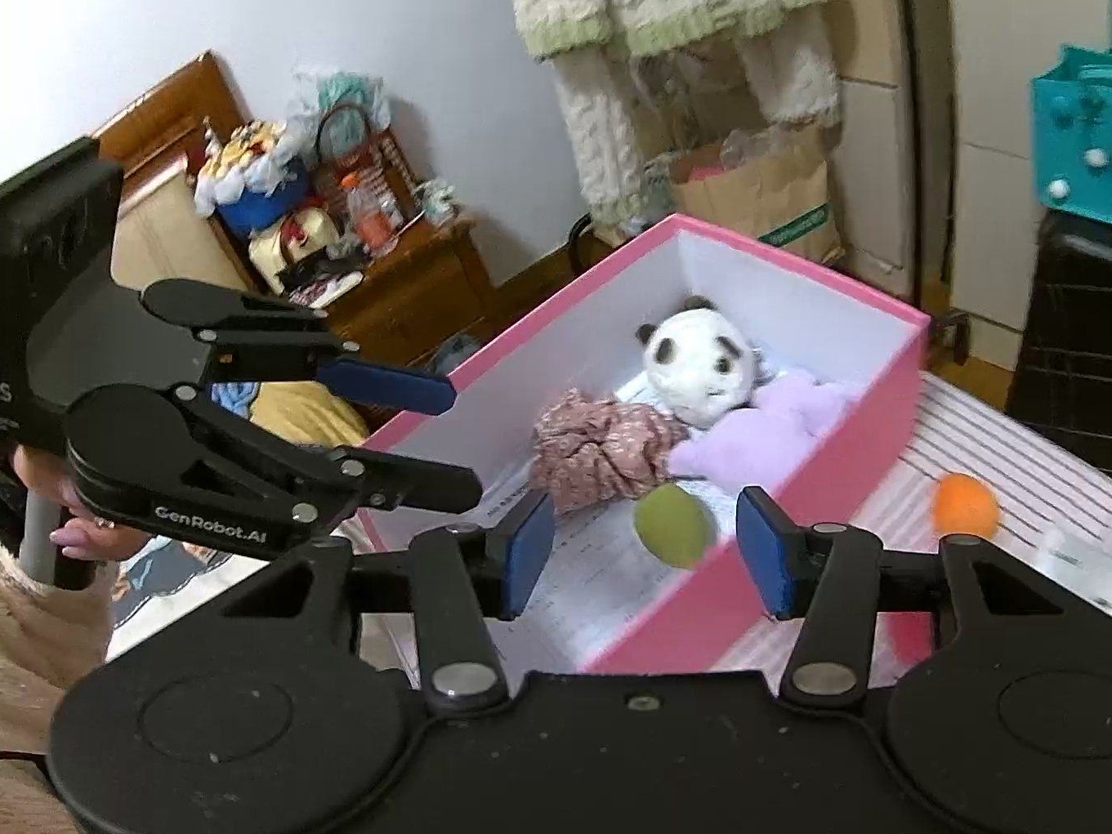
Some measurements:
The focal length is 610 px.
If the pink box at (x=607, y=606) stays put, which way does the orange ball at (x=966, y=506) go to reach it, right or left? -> left
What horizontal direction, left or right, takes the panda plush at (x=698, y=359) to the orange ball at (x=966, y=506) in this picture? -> right
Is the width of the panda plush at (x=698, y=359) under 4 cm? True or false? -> false
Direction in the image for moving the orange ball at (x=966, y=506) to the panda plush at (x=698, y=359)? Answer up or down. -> up
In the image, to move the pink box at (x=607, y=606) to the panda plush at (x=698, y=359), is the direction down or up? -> up
